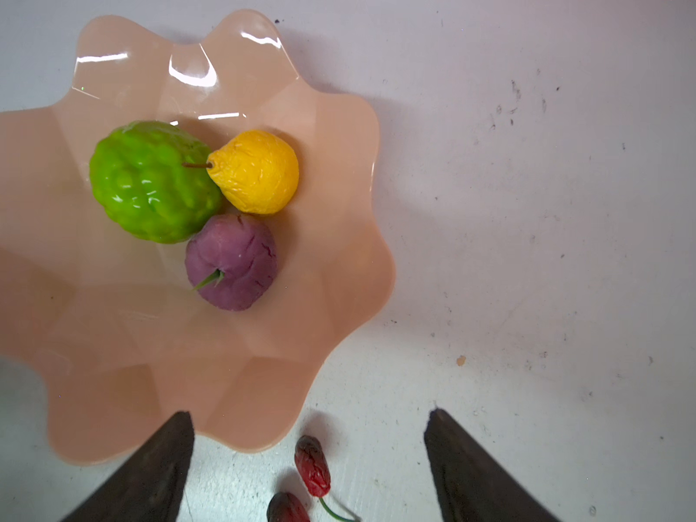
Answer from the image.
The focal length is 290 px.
- Compared with the left side of the image, does the right side show less or more of the purple ball at x=232, y=247?
- less
- If the gripper needs to retreat from the bumpy lime-green ball at x=159, y=198, does it go left or right from the camera's viewpoint?
- right
